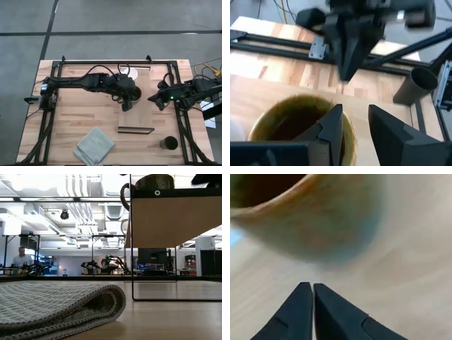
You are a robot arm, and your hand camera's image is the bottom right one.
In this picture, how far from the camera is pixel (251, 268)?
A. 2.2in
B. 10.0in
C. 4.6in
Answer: B. 10.0in
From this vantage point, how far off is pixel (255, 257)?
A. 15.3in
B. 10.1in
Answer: B. 10.1in
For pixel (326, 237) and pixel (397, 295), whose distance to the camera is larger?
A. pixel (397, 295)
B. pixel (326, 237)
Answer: A. pixel (397, 295)
